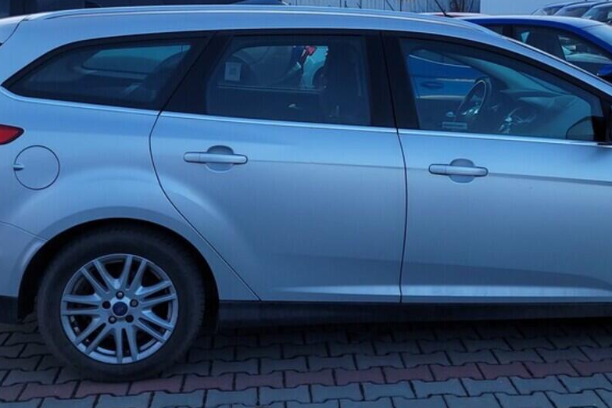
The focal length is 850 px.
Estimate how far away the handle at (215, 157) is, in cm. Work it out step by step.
Edge pixels: (183, 157), (247, 158)
Actual span ≈ 24.3 cm
Span in pixels = √((247 − 183)² + (158 − 157)²) = 64 px
Depth = focal length × actual span ÷ span in pixels = 850 × 24.3 ÷ 64 = 322.7 cm
